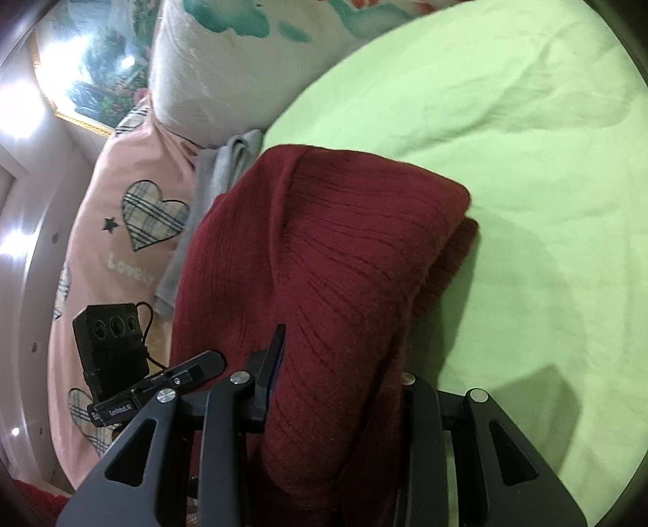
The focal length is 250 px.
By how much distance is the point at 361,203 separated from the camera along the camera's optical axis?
0.393ft

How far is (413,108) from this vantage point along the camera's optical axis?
171mm

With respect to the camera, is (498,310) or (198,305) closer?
(498,310)

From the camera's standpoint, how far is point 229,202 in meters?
0.18

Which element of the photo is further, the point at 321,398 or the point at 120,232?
the point at 120,232

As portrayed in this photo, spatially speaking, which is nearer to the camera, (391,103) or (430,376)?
(430,376)

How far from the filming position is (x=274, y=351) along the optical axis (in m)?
0.10

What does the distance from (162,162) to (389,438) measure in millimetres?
764

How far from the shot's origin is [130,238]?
499 mm

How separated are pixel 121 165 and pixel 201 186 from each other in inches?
10.34

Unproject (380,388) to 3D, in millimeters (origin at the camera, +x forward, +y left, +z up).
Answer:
(77, -20, -41)

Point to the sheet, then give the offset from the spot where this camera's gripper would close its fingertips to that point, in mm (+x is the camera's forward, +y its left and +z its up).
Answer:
(506,122), offset (-18, -124, 134)

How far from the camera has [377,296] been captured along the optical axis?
87 millimetres

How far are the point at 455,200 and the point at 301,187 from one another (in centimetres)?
9.1

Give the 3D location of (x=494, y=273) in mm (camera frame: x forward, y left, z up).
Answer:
(107, -90, -3)

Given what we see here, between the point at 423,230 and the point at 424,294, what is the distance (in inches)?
1.72

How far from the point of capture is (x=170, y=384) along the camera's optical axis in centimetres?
13.6

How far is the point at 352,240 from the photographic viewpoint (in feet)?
0.36

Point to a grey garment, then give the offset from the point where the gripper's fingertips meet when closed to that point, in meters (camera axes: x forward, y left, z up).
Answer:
(219, 170), offset (0.353, 0.222, 0.246)
